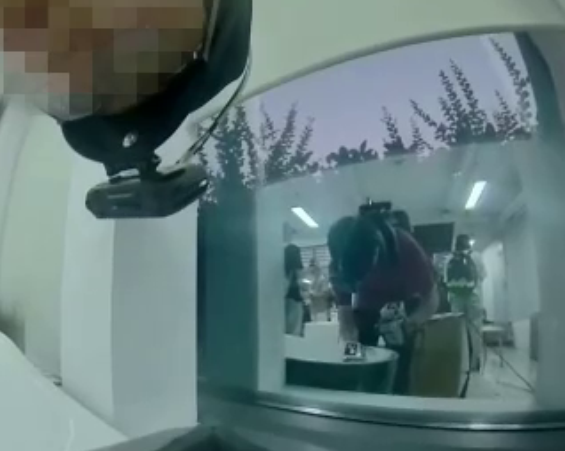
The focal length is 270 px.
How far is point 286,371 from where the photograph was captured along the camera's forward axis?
2.025ft

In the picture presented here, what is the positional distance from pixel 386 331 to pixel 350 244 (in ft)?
0.687

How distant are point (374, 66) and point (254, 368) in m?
0.747

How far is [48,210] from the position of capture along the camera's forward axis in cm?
90.1

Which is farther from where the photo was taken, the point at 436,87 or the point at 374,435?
the point at 436,87

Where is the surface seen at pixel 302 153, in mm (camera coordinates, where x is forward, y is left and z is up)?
(669, -51, 174)

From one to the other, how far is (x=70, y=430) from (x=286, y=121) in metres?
0.741

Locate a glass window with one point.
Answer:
[420, 261]

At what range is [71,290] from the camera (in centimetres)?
38.4

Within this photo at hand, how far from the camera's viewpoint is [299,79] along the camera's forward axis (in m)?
0.556

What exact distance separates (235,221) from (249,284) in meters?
0.186

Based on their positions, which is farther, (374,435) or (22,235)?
(22,235)

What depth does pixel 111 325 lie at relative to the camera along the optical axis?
1.031 ft

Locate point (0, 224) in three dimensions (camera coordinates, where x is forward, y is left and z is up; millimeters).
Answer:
(1229, 1873, 131)

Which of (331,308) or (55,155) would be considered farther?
(55,155)

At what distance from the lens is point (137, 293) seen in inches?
14.69

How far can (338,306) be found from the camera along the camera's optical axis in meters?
0.612

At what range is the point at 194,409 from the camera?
42.5 cm
